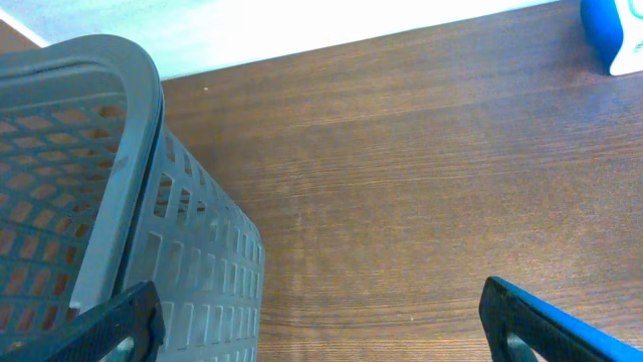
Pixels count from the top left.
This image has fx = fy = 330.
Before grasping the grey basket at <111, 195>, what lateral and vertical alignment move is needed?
left: 95 mm, then up: 2 mm
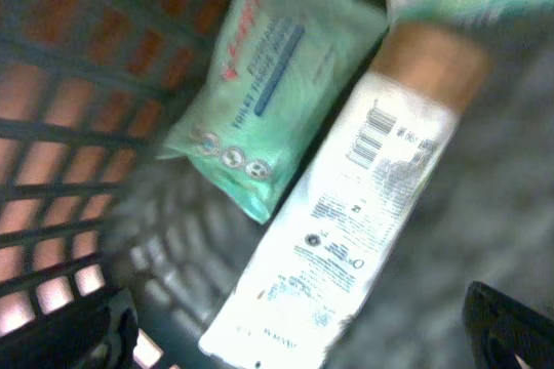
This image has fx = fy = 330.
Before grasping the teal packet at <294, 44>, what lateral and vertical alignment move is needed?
left: 3 mm, then up: 62 mm
